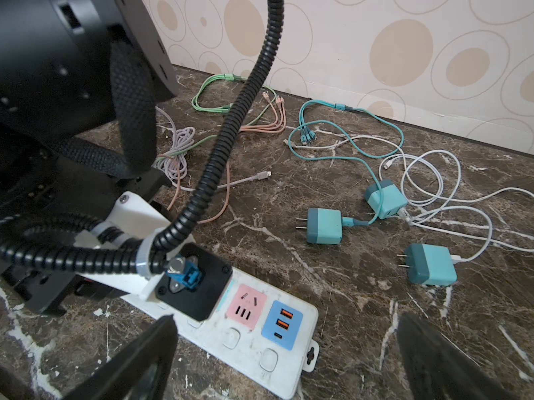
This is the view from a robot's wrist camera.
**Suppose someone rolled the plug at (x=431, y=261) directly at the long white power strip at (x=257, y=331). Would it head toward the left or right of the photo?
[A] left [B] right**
[A] left

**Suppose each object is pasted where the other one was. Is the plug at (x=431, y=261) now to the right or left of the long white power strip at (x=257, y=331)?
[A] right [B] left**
[B] left

